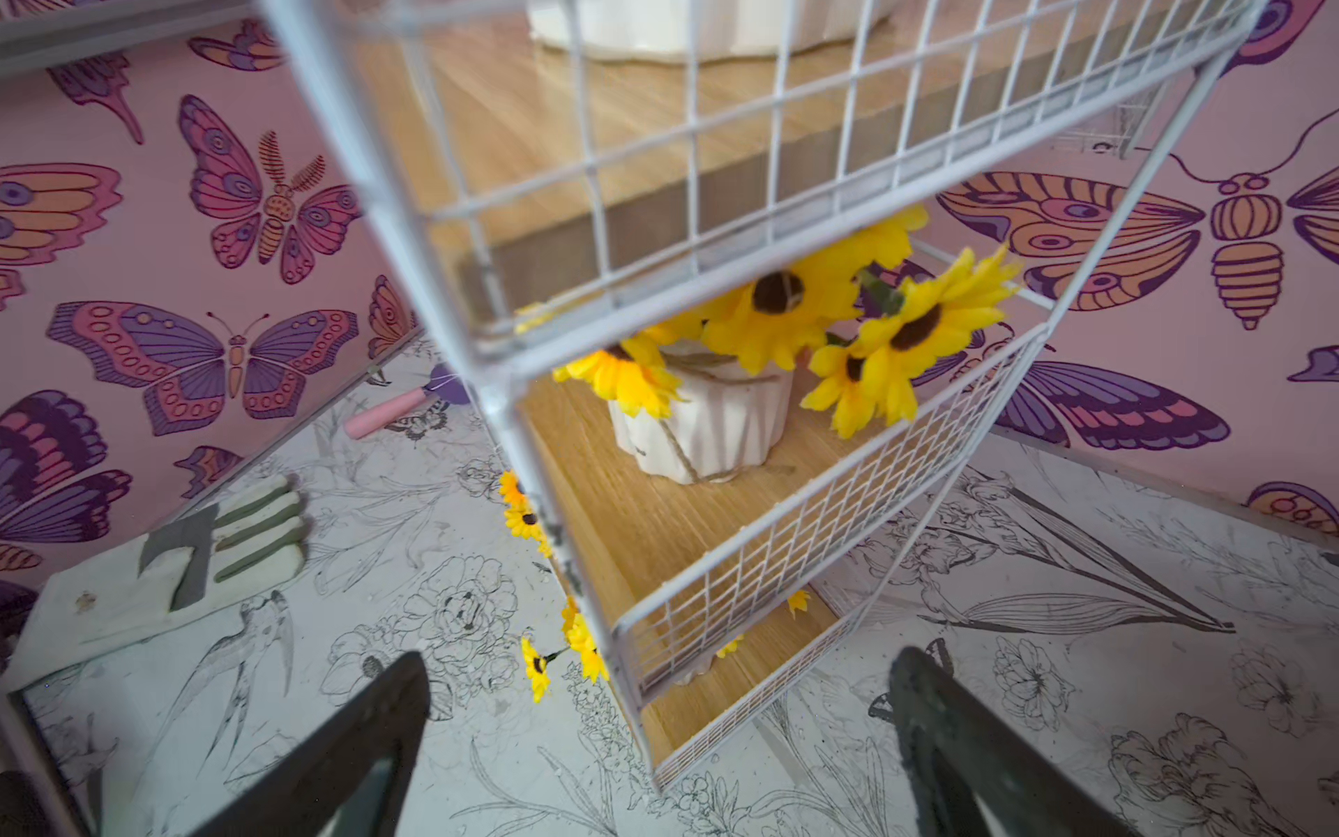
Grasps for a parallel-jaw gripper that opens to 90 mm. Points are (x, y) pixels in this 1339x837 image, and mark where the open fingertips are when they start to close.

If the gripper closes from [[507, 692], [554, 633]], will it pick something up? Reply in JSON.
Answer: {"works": true}

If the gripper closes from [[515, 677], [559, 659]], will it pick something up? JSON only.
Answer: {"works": false, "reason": "blocked"}

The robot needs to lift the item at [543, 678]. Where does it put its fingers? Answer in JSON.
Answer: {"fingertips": [[534, 626], [541, 728]]}

